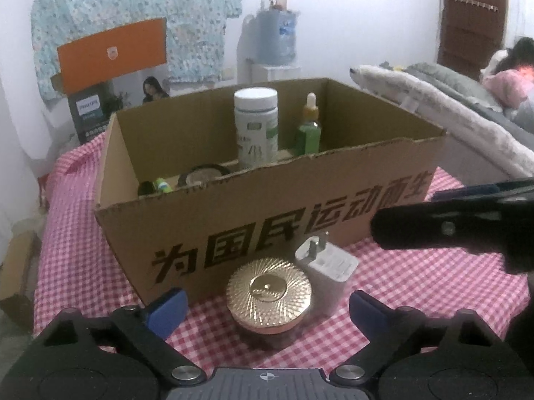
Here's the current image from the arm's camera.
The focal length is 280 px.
Is the gold-lidded jar too wide to fit in a gripper that opens to 10 centimetres?
[a] Yes
[b] No
Answer:
b
Along the horizontal axis of the image, is the cardboard box at pixel (186,238) left or right of the gold-lidded jar?
[a] left
[b] right
Answer:
a
the spot where the cardboard box at pixel (186,238) is: what camera-relative move (left/right, up/down, forward/back) gets the pink checked cloth at pixel (81,274) there?
[a] left: 14.2 centimetres, up: 4.1 centimetres, back: 6.6 centimetres
[b] right: 14.2 centimetres, up: 4.1 centimetres, back: 6.6 centimetres
[c] left: 14.2 centimetres, down: 4.1 centimetres, back: 6.6 centimetres
[d] right: 14.2 centimetres, down: 4.1 centimetres, back: 6.6 centimetres
Answer:
b
